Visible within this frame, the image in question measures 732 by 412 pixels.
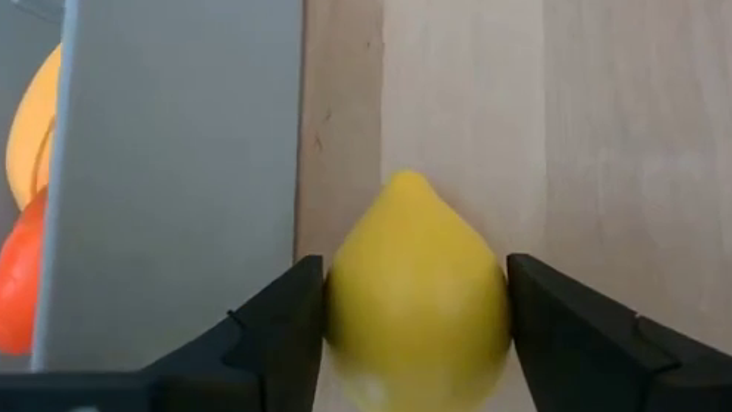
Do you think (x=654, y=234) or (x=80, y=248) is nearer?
(x=80, y=248)

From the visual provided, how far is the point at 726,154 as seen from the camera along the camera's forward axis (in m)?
0.102

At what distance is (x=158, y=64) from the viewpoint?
96 millimetres

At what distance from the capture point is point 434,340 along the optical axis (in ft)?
0.284

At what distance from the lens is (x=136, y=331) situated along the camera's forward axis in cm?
9.1

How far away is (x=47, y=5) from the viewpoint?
0.630ft

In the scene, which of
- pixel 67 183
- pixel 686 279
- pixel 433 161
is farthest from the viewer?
pixel 433 161

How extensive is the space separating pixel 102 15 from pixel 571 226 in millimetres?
108

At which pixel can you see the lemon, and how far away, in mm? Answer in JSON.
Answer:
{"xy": [415, 303], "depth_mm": 88}

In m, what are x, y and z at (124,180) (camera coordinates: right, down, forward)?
(-0.045, -0.005, 0.089)

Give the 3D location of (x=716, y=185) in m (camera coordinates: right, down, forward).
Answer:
(0.077, -0.005, 0.103)

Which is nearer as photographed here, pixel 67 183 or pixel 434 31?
pixel 67 183

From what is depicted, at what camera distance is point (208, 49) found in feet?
0.357

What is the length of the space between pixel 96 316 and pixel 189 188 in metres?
0.032

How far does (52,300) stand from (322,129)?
0.278ft

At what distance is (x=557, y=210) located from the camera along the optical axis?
11.5 cm

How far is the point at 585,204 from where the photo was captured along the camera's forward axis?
0.113m
